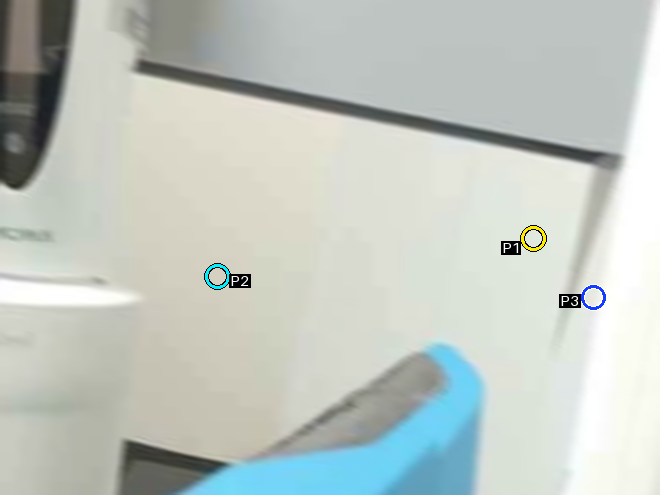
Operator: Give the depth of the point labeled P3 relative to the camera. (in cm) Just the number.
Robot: 18
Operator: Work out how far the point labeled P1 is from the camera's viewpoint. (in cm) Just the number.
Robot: 27
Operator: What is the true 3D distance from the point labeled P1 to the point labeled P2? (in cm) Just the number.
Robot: 70
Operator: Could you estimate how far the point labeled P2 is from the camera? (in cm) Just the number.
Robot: 94
